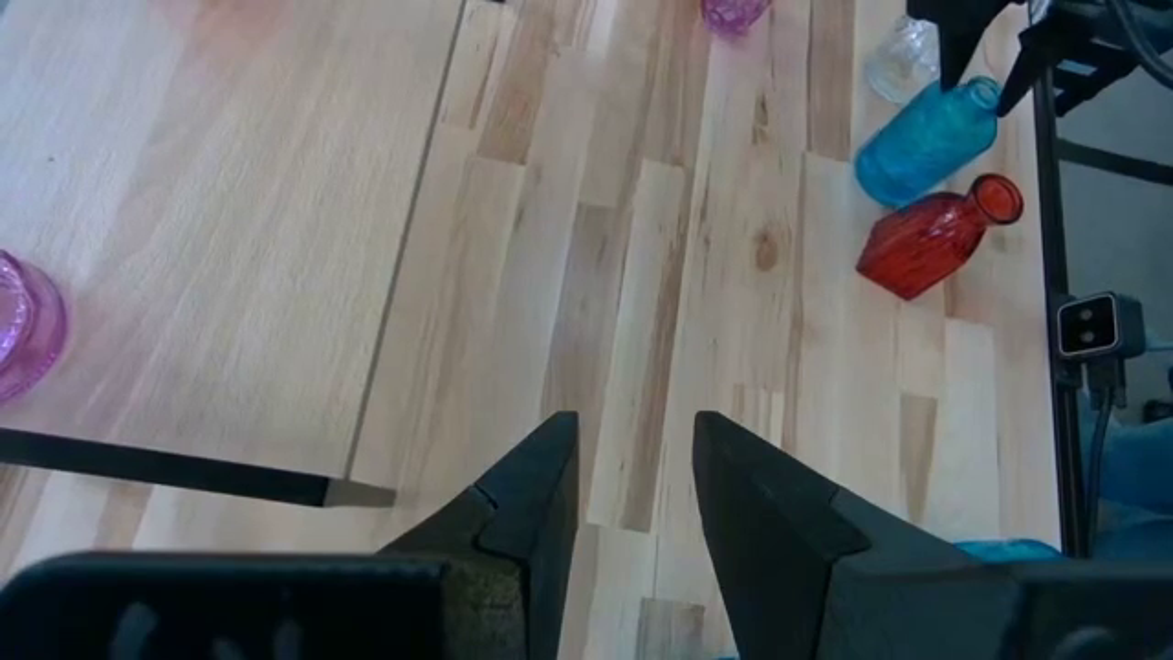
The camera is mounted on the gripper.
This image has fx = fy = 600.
**Question:** Does the red vase at (926, 237) measure less than 43 millimeters from side to side? (yes/no)
**Answer:** no

**Question:** Which has the larger depth value, the red vase at (926, 237) or the ribbed pink vase at (33, 321)?
**Answer:** the red vase

